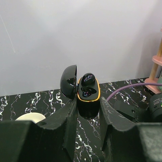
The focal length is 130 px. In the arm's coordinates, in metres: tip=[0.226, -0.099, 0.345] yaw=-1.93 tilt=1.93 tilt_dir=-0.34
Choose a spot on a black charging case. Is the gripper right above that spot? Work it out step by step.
Black charging case: pixel (88, 98)
Going straight down, the gripper lands at: (88, 99)
Offset right in the image ≈ 0.000 m
Offset up in the image ≈ -0.019 m
Image right, in the arm's axes = (cos(yaw), sin(yaw)) = (cos(-1.93), sin(-1.93)) = (-0.352, -0.936)
Image up, in the arm's axes = (-sin(yaw), cos(yaw)) = (0.936, -0.352)
Move = offset right * image right + offset up * image up = 0.000 * (-0.352, -0.936) + (-0.019) * (0.936, -0.352) = (-0.018, 0.007) m
New position = tip + move = (0.226, -0.099) + (-0.018, 0.007) = (0.208, -0.092) m
Length of the move = sqrt((-0.018)^2 + 0.007^2) = 0.019 m
Lined up (within 0.02 m)? 0.019 < 0.02, so yes
